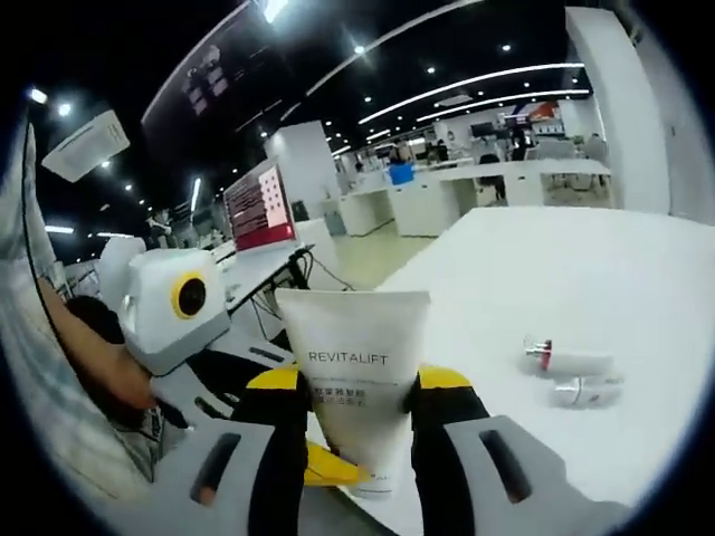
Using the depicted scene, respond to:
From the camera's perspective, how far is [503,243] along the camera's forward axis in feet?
2.083

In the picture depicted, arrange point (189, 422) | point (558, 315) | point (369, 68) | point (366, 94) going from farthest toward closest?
point (366, 94)
point (369, 68)
point (558, 315)
point (189, 422)

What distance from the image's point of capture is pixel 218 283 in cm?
12.6

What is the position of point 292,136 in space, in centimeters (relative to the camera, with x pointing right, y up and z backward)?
(-138.4, 263.0, -424.9)

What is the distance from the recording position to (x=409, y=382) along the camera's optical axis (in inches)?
3.32

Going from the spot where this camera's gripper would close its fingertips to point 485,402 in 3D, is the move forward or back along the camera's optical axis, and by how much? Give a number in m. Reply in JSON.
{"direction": "forward", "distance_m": 0.121}

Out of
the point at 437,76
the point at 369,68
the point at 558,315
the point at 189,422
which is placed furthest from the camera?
the point at 437,76

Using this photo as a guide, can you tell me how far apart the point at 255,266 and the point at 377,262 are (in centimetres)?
223.3

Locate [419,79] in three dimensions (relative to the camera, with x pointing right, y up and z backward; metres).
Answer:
(1.170, 3.578, -3.454)

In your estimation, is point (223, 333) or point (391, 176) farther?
point (391, 176)

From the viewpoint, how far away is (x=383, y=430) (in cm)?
8.7

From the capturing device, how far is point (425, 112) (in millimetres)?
4752

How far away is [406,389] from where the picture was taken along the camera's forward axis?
0.084 metres

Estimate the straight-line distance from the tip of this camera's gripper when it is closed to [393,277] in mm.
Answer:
560

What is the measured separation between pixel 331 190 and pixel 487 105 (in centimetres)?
415.4

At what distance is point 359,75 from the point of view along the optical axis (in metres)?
3.081

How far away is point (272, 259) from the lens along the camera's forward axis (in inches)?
21.94

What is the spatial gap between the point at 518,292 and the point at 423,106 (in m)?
5.888

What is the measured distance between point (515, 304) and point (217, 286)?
1.598ft

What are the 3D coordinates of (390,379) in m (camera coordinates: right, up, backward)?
(0.012, -0.044, -0.082)

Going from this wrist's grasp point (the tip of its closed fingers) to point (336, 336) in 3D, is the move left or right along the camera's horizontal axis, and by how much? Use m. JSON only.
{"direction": "left", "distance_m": 0.019}

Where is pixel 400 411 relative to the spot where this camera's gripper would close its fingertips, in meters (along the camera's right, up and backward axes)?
(0.006, -0.008, 0.041)

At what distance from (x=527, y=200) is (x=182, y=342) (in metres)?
2.471

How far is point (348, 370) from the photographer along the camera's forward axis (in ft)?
0.270

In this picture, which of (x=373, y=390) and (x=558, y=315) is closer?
(x=373, y=390)

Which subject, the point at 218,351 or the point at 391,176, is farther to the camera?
the point at 391,176

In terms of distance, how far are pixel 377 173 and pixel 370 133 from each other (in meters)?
2.430
